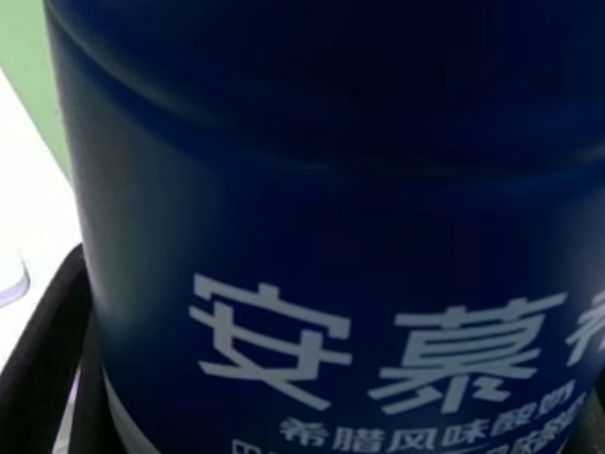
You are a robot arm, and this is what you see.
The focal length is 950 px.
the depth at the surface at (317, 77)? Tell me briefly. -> Seen from the camera, the surface at (317, 77) lies at a depth of 58 millimeters.
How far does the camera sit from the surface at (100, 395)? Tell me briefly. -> The estimated depth of the surface at (100, 395) from the camera is 111 millimeters.
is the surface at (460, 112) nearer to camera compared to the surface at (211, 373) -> Yes
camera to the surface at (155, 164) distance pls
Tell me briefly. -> The surface at (155, 164) has a depth from the camera of 68 millimeters.
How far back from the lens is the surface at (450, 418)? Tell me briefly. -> The surface at (450, 418) sits 81 millimeters from the camera.
